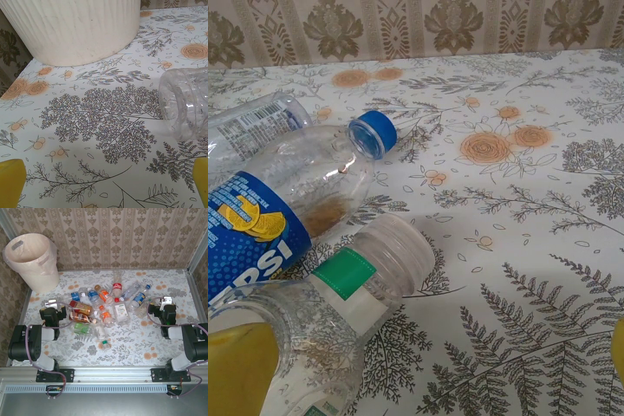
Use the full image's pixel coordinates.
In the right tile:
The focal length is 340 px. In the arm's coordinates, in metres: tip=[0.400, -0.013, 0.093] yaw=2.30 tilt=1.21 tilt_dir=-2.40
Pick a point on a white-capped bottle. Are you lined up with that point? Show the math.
White-capped bottle: at (346, 286)
Where the gripper would land if lowered straight down: (450, 410)
Gap right in the image ≈ -0.041 m
Gap up in the image ≈ 0.035 m
Image right, in the arm's axes = (cos(yaw), sin(yaw)) = (cos(2.30), sin(2.30)) = (-0.666, 0.746)
Image up, in the arm's axes = (-sin(yaw), cos(yaw)) = (-0.746, -0.666)
Move = gap right · image right + gap up · image up = -0.041 · (-0.666, 0.746) + 0.035 · (-0.746, -0.666) = (0.001, -0.054) m
Goal = tip + move = (0.400, -0.013) + (0.001, -0.054) = (0.401, -0.067) m
Length of the move = √(0.001² + (-0.054)²) = 0.054 m
Lined up (within 0.02 m)? 0.054 ≥ 0.02, so no
